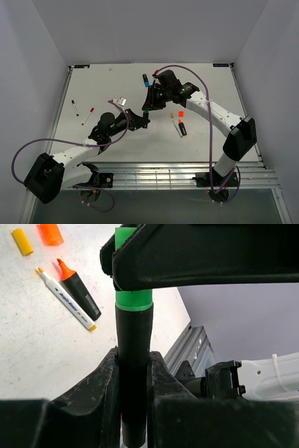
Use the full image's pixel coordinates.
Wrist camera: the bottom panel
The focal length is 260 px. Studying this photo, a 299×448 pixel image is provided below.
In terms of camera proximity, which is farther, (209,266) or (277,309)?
(277,309)

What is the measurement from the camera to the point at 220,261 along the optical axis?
0.10 m

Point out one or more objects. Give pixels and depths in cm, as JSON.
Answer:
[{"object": "green cap", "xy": [133, 301], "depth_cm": 10.4}, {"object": "stubby black marker", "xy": [133, 358], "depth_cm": 11.7}]

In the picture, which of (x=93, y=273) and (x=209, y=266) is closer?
(x=209, y=266)

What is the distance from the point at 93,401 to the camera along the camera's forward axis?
79 mm

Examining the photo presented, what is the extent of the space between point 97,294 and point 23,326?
0.15 metres

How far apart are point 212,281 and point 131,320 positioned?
3.5 centimetres

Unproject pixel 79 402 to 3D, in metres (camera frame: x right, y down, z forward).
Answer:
(-0.021, 0.019, 0.078)

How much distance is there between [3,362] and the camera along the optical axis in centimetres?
26.7

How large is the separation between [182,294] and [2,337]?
0.56 m

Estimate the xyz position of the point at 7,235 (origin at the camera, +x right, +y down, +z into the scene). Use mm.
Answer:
(-168, -119, 305)

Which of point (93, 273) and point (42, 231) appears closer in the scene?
point (42, 231)

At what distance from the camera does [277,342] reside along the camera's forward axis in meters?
0.73

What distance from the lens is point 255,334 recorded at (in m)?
0.75

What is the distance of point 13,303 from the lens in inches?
11.49

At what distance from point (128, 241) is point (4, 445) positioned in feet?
0.26

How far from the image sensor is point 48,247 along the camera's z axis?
355 mm

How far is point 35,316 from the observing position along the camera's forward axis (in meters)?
0.31
